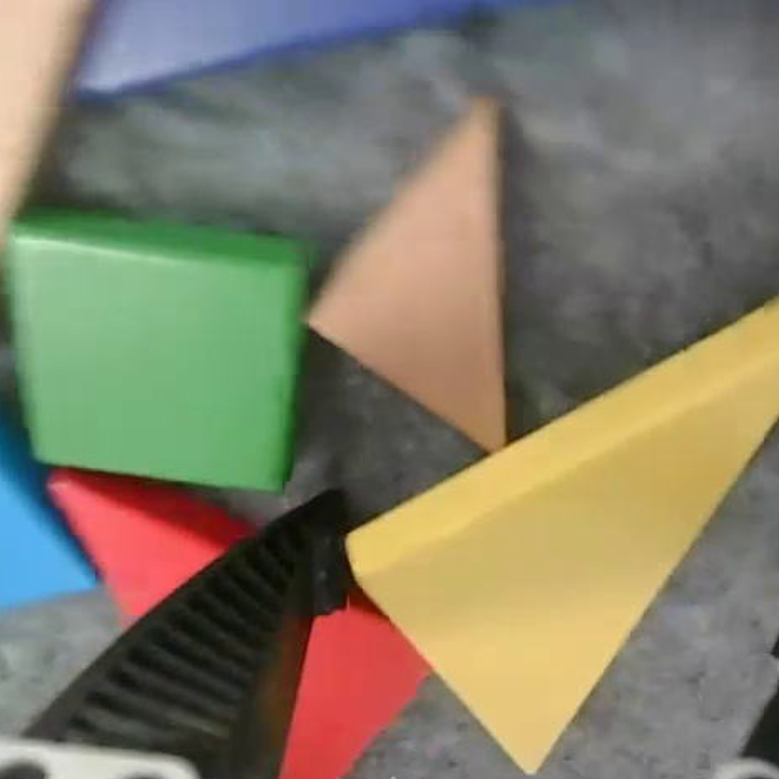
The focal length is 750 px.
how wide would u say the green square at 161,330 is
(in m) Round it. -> about 0.04 m
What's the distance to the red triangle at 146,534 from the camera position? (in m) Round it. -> about 0.11 m
